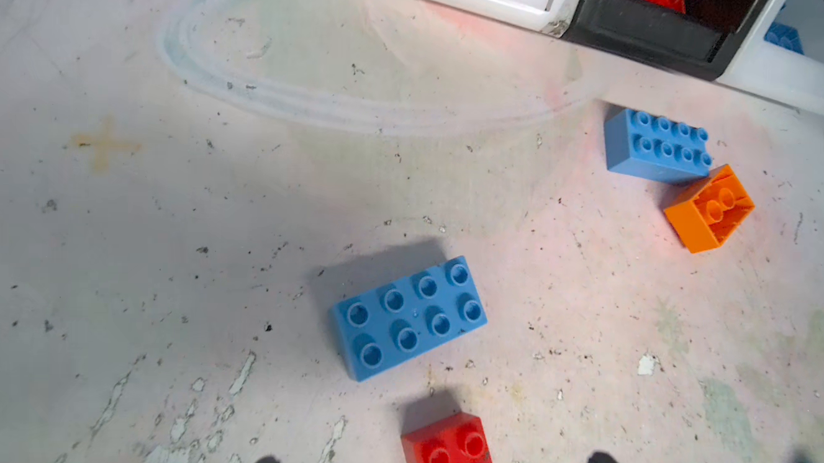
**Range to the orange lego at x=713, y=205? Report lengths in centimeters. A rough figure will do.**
~26 cm

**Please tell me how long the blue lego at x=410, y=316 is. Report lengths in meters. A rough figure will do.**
~0.06 m

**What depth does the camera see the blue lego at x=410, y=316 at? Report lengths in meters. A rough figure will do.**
~0.18 m

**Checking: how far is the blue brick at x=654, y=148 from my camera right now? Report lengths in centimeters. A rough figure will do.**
~25 cm

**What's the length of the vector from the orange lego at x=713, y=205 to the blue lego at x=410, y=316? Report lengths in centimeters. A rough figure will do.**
~21 cm

